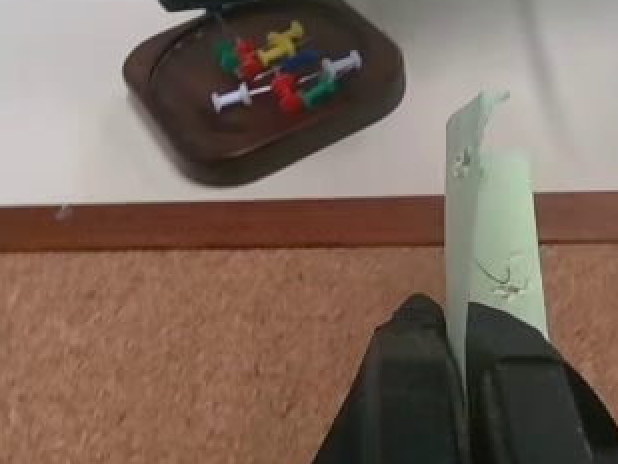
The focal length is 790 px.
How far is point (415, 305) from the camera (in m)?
0.115
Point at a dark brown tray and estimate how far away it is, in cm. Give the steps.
Location: (237, 147)
Endpoints: (160, 131), (374, 26)
Size in pixels = √((374 − 160)² + (131 − 26)²) = 238 px
Real size ≈ 8.4 cm
Distance from the camera = focal length × real size ÷ size in pixels = 790 × 8.4 ÷ 238 = 27.9 cm
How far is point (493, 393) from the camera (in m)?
0.074
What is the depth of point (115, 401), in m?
0.199
